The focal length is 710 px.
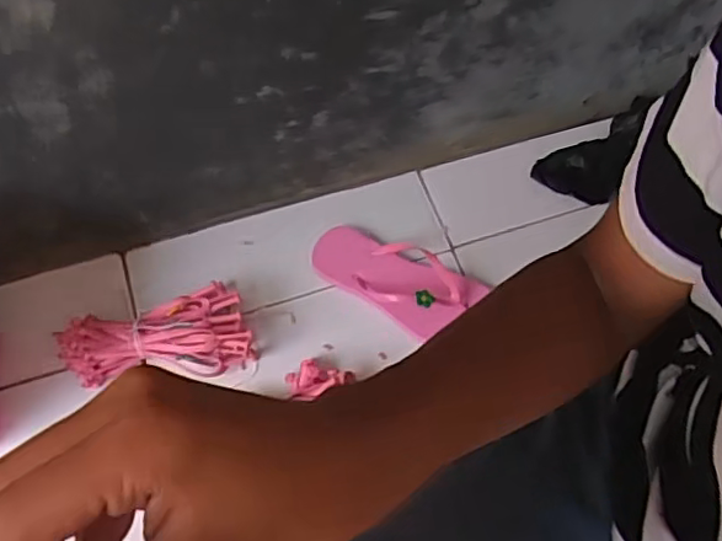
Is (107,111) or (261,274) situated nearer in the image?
(107,111)

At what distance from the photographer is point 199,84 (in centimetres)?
71.8

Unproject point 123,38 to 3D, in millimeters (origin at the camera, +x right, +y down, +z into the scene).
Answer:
(-217, -212, 651)

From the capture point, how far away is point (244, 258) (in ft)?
2.905

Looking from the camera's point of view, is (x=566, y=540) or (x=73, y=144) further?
(x=73, y=144)

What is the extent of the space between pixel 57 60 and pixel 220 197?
10.39 inches

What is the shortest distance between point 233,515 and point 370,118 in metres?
0.674

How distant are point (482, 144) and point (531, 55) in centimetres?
14.1

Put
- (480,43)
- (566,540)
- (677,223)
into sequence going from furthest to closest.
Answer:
1. (480,43)
2. (566,540)
3. (677,223)

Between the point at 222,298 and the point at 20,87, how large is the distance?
0.970 ft

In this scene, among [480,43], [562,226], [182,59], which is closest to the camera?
[182,59]

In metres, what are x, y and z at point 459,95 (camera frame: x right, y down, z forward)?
(0.116, -0.206, 0.840)

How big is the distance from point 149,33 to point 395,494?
54.0 cm

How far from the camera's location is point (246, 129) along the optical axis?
789 millimetres

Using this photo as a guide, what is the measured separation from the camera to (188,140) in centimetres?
77.7

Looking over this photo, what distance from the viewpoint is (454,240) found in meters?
0.883

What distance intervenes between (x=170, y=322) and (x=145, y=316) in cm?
3.3

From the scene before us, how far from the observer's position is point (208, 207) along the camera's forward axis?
2.876ft

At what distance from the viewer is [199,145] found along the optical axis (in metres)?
0.787

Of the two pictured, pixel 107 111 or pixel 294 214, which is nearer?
pixel 107 111

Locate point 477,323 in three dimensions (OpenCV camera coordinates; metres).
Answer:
(0.059, 0.027, 0.360)

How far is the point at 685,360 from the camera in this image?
1.629 ft

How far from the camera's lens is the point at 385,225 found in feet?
2.927
